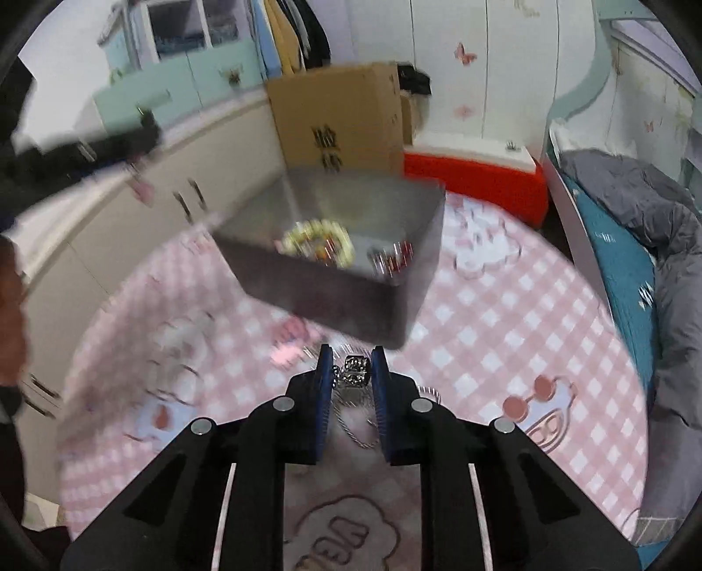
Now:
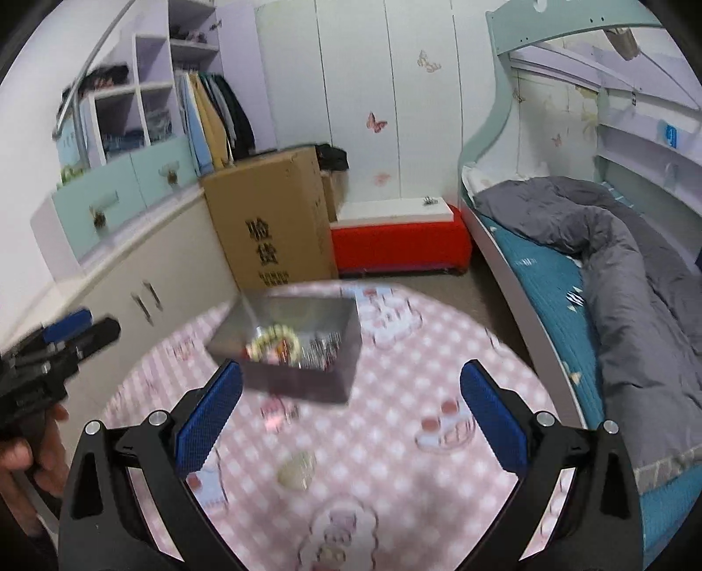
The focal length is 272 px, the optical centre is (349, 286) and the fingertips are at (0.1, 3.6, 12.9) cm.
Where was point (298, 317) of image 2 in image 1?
[355, 216]
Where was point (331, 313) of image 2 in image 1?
[404, 215]
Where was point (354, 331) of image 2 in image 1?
[432, 243]
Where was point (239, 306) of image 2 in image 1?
[277, 187]
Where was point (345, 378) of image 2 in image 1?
[408, 306]
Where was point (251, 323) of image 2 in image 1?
[289, 214]
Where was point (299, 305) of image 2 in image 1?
[360, 198]
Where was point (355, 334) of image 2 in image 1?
[433, 248]
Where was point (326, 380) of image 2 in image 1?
[382, 299]
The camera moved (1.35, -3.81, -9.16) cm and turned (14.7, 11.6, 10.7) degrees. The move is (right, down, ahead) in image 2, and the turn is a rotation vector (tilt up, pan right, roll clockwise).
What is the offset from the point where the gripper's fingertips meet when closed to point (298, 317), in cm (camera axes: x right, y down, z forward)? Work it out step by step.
In image 1: (355, 216)
Lens distortion: too large to triangulate
Depth ≈ 31.6 cm
Right of the camera ≈ -6.1 cm
Down from the camera ≈ 3.7 cm
Offset = (right, down, depth) - fingertips = (-6.1, 3.7, 31.6) - (0.1, 3.6, 12.9) = (-6.2, 0.1, 18.7) cm
Between the fingers? no
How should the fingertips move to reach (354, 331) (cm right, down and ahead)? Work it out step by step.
In image 1: (432, 243)
Lens distortion: too large to triangulate
Depth ≈ 27.0 cm
Right of the camera = (x - centre x) * depth / focal length = (354 - 349) * 27.0 / 272 = 0.5 cm
Down from the camera = (y - centre y) * depth / focal length = (331 - 286) * 27.0 / 272 = 4.5 cm
Offset = (right, down, depth) - fingertips = (0.5, 4.5, 27.0) - (0.1, 3.6, 12.9) = (0.4, 0.9, 14.1) cm
Between the fingers? no
